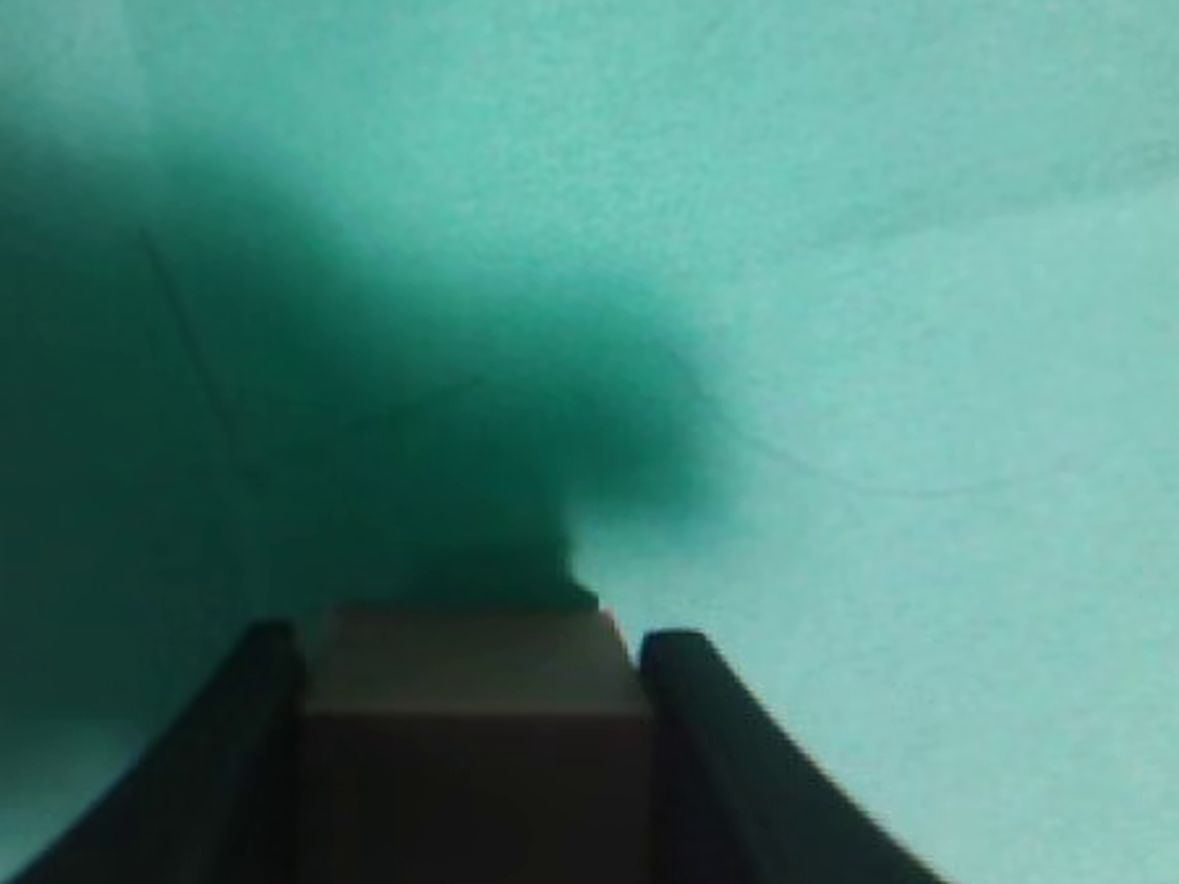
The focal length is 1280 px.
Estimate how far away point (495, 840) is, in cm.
10.4
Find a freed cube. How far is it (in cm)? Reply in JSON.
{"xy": [477, 741], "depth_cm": 10.4}
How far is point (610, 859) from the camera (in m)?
0.10
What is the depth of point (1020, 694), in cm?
14.5
